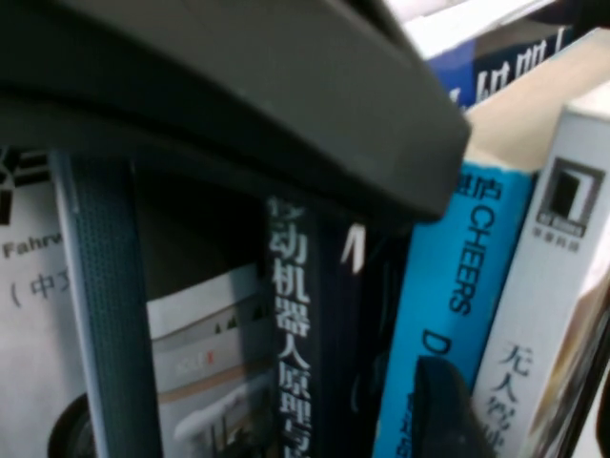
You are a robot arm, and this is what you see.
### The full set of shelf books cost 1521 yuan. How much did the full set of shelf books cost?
1521 yuan

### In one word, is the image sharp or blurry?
Blurry

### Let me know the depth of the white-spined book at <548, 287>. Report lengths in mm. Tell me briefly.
I'd estimate 96 mm.

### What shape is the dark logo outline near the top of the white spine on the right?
Roughly square

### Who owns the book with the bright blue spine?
The photo doesn't show who owns it, so I can't tell.

